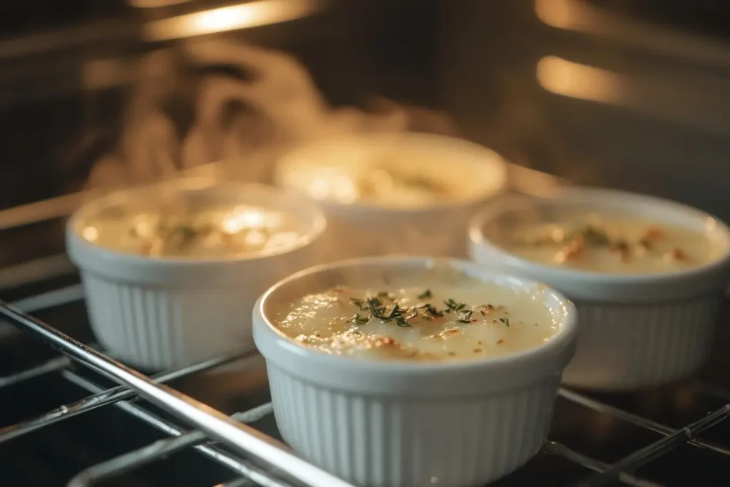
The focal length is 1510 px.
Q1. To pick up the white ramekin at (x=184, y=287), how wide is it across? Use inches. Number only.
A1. 3.2

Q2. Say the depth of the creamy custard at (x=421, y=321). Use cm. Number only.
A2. 44.7

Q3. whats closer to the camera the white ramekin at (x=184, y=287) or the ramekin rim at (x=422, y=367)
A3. ramekin rim

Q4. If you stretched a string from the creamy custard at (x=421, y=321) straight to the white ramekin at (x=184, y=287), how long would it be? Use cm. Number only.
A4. 8.5

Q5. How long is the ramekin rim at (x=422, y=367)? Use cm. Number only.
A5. 9.0

